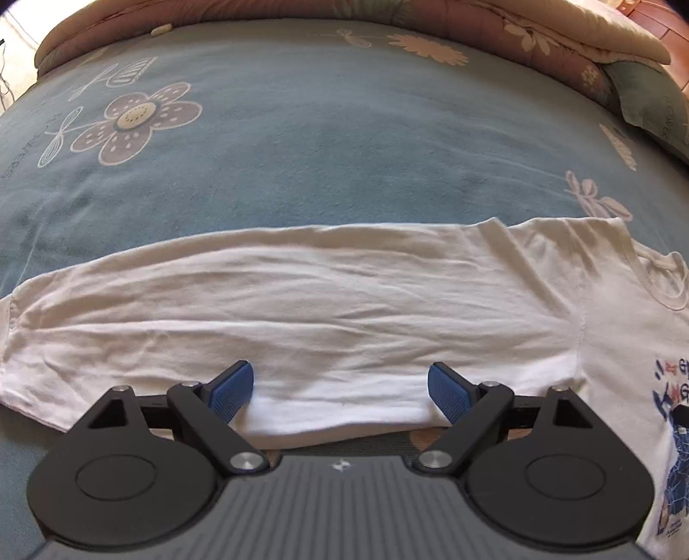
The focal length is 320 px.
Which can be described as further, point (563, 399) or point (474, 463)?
point (563, 399)

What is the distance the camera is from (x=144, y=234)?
196 mm

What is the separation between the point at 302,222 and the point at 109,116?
0.32m

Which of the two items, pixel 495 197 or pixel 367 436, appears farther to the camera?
pixel 495 197

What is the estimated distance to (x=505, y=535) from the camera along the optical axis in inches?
1.48

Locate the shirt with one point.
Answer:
[301,310]

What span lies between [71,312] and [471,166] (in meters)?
0.35

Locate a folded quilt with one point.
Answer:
(540, 36)

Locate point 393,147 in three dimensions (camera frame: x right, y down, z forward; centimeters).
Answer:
(4.6, -12.8, 26.3)

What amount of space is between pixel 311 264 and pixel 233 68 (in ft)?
1.10

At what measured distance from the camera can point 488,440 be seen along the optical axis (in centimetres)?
7.3

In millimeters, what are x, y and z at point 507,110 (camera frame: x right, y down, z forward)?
(225, -245, 344)

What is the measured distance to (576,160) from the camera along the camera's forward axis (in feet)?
1.01

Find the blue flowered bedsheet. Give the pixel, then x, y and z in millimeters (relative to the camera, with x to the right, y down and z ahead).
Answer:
(323, 142), at (-16, -127, 256)

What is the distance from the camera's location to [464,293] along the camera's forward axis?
198 millimetres

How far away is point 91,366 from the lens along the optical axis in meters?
0.14

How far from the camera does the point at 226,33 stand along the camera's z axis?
42.7 centimetres

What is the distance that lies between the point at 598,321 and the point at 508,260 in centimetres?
9.6

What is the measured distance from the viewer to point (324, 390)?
0.521ft

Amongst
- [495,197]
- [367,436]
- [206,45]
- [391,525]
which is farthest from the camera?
[206,45]
